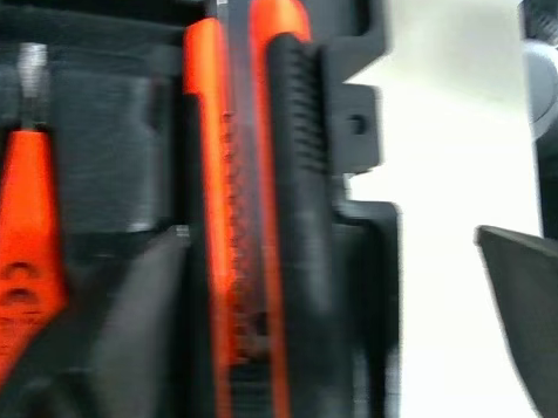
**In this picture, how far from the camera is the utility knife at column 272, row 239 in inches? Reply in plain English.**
4.3 inches, roughly.

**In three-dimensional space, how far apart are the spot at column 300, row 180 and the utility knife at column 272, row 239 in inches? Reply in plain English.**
0.6 inches

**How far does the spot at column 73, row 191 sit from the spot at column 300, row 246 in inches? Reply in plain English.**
I'd say 2.0 inches.

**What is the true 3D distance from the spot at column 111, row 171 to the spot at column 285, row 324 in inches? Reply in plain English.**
Around 2.1 inches.

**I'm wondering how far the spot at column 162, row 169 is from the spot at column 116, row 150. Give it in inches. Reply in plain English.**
Close to 0.5 inches.

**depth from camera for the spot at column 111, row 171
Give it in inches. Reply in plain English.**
It's about 4.1 inches away.

